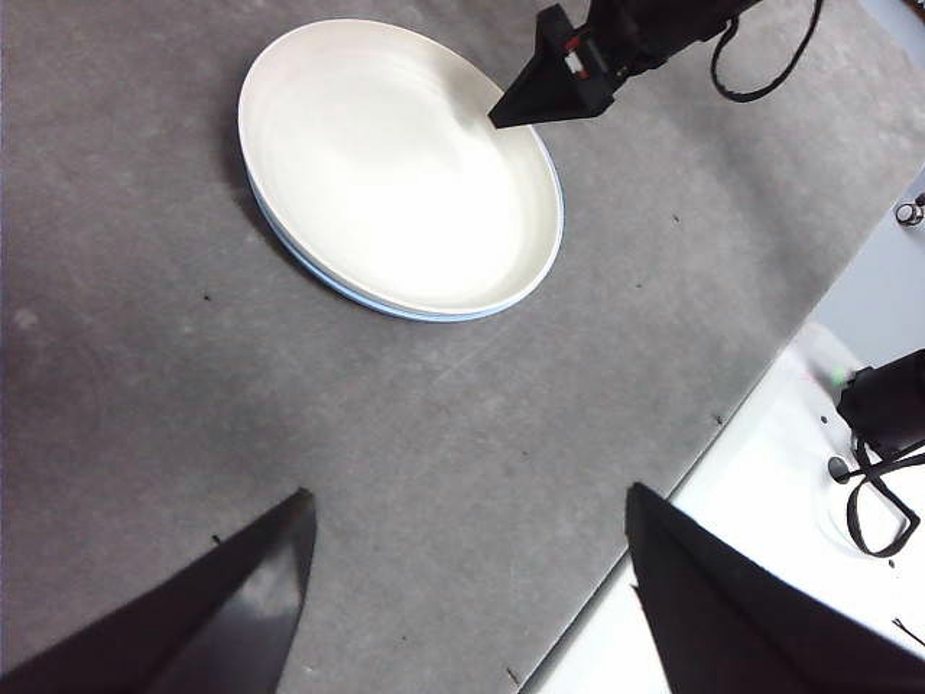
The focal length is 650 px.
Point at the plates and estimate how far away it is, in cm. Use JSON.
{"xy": [398, 165], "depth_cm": 42.0}
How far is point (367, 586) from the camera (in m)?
0.320
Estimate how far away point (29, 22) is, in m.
0.362
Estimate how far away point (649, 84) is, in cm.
56.2
